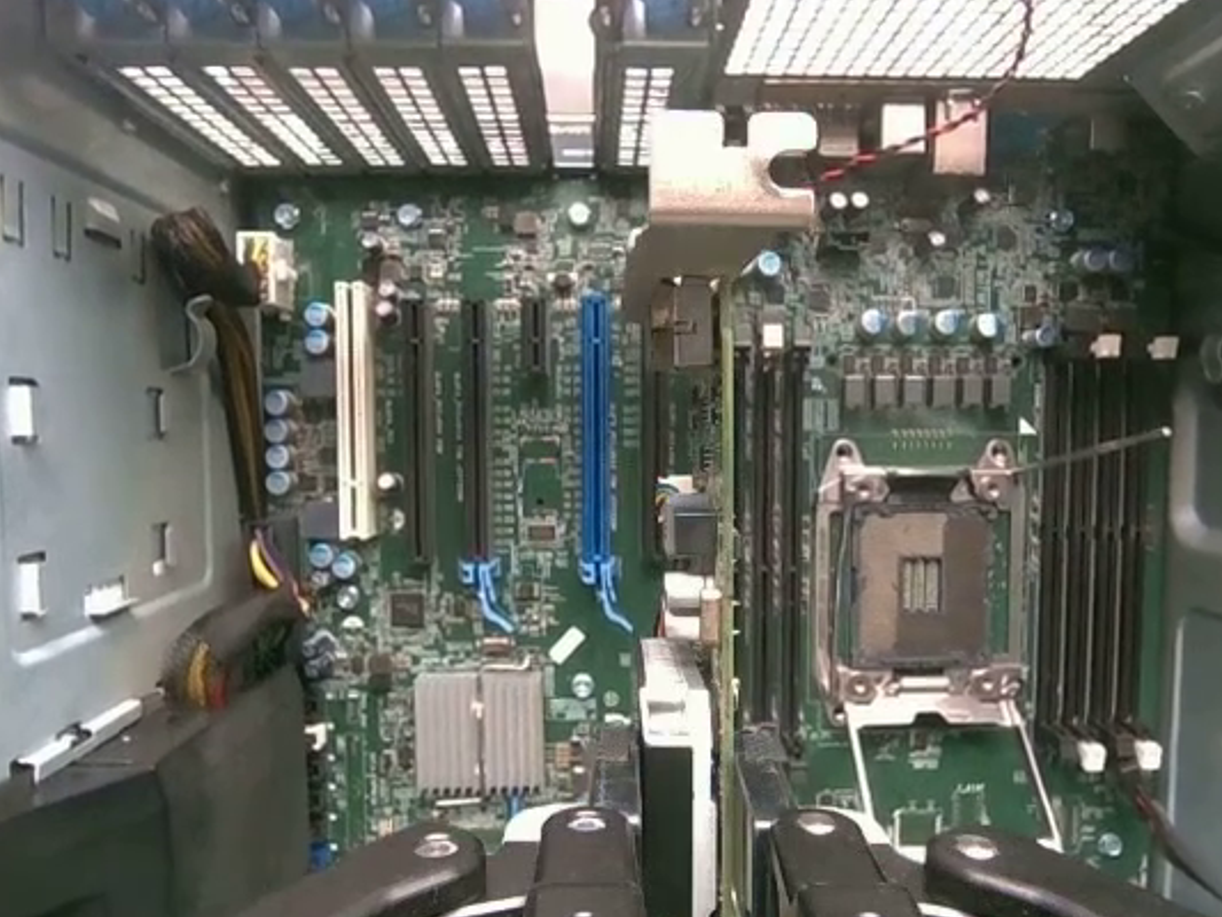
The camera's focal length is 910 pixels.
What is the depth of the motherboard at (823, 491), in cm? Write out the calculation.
Physical size ≈ 31.8 cm
Edges: (266, 479), (1164, 499)
Apparent size = √((1164 − 266)² + (499 − 479)²) = 898 px
Depth = focal length × physical size ÷ apparent size = 910 × 31.8 ÷ 898 = 32.2 cm
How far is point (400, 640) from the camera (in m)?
0.318
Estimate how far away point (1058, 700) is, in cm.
32.5
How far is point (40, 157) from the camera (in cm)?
20.0
